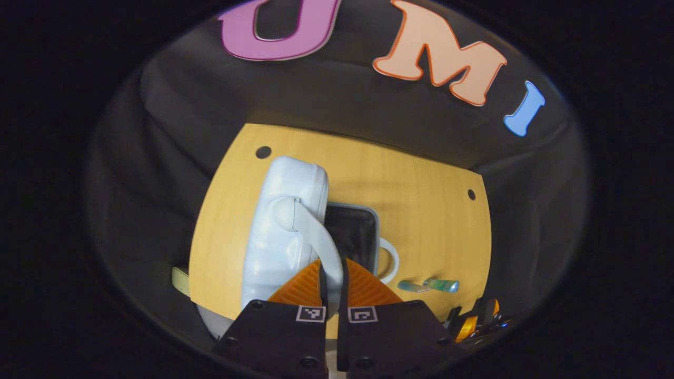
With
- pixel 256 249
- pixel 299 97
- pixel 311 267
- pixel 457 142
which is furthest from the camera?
pixel 457 142

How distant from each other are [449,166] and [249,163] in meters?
0.79

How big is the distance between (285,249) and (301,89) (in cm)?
42.5

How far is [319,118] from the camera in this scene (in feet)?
1.57

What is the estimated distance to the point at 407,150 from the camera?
58.3 cm

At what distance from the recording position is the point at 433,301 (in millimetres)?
378

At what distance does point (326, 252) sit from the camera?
0.13 metres

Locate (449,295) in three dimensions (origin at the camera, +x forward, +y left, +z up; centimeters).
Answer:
(39.1, -40.3, -41.1)

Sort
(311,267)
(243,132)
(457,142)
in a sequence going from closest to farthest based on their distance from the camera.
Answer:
(311,267) < (457,142) < (243,132)

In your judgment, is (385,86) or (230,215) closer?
(385,86)

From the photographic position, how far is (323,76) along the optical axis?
0.31 meters

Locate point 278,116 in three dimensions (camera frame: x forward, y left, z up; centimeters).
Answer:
(47.8, 19.3, 29.0)

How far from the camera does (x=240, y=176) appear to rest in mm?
460

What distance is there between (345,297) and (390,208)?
1.445ft

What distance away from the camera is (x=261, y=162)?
0.49m

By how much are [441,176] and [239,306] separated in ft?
2.81

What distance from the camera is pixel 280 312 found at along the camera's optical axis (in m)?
0.06

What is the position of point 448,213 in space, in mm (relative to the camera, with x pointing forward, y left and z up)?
(518, -412, -83)

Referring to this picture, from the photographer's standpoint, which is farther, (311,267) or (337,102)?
(337,102)

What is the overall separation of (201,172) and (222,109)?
0.48 metres

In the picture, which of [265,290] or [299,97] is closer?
[265,290]

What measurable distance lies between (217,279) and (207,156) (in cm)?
66.5

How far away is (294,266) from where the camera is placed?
5.59 inches
